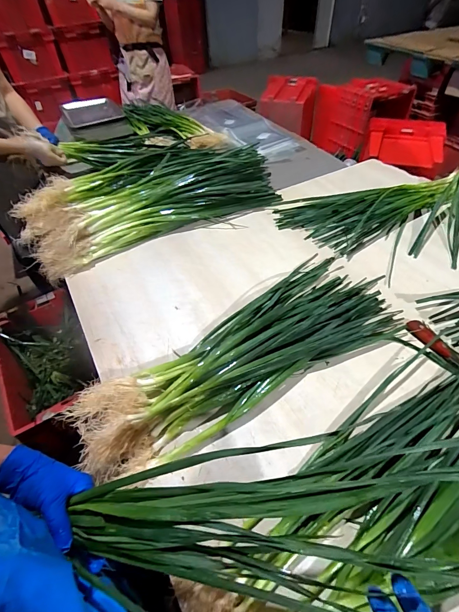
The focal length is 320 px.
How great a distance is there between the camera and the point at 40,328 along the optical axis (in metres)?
1.507

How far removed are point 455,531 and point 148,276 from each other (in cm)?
76.7

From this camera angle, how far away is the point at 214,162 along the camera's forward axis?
102.2 cm

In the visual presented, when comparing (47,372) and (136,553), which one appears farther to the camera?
(47,372)

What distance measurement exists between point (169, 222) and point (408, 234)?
2.293 ft

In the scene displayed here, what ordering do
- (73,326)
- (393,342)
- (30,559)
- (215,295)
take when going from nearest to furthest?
(30,559) < (393,342) < (215,295) < (73,326)

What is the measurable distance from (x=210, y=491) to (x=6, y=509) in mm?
197

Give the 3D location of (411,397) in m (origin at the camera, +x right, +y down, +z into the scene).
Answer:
(0.336, 0.169, 0.587)

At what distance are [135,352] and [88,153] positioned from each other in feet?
3.077

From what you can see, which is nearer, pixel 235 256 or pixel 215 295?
pixel 215 295

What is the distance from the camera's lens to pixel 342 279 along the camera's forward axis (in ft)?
2.531

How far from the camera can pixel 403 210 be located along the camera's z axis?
0.929m

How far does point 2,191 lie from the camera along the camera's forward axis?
1.186 meters

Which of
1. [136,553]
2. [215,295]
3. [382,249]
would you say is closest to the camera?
[136,553]

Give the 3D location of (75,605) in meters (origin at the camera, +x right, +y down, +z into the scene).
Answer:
(-0.129, 0.251, 0.265)

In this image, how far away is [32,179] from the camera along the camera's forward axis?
1.287 metres

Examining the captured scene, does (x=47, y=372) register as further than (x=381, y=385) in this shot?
Yes

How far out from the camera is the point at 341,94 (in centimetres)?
236.5

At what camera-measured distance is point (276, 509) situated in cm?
28.8

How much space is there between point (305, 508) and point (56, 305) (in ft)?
5.028

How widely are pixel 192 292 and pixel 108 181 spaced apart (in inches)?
22.10

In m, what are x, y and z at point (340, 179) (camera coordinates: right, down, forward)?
(0.395, -0.450, 1.115)

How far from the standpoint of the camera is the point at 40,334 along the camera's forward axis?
1515 mm
